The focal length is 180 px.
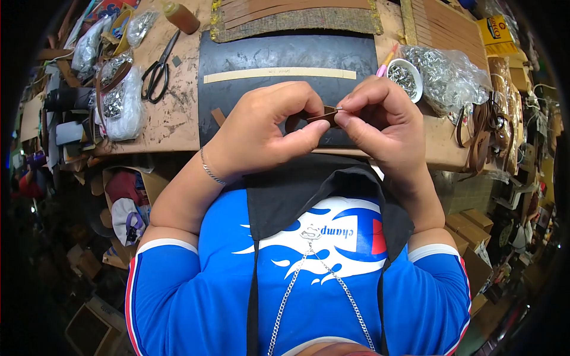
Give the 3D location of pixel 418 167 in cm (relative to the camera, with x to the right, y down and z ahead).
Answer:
(13.2, -0.9, 15.3)

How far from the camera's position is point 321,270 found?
0.166m

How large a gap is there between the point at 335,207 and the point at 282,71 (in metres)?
0.285

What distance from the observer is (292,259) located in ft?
0.556

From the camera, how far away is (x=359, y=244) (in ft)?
0.580

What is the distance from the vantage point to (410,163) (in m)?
0.148

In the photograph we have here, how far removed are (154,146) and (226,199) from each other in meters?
0.344

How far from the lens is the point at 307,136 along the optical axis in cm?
15.8

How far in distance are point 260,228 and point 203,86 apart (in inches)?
12.98

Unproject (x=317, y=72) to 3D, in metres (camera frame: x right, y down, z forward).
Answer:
(0.055, -0.209, 0.326)

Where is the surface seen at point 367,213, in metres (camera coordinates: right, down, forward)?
(0.089, 0.044, 0.195)

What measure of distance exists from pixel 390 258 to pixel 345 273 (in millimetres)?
51

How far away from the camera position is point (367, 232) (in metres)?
0.184

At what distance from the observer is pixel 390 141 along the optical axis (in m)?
0.146

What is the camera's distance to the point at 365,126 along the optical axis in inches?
5.89

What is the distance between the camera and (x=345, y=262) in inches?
6.51

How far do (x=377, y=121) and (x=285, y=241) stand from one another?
6.21 inches

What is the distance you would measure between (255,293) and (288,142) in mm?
139
